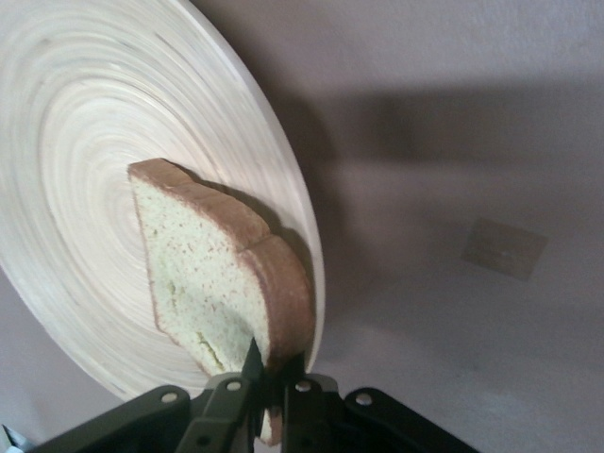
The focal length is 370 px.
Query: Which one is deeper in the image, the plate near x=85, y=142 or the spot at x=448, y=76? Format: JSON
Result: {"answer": "plate near x=85, y=142"}
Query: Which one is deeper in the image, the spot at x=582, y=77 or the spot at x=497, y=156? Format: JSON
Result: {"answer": "spot at x=497, y=156"}
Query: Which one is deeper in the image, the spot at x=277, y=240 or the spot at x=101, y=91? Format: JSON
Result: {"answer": "spot at x=101, y=91"}
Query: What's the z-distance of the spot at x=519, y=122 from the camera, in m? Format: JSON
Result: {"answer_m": 0.141}
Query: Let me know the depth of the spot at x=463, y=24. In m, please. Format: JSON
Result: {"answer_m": 0.137}
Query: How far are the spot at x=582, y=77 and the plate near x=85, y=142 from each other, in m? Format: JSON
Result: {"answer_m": 0.262}
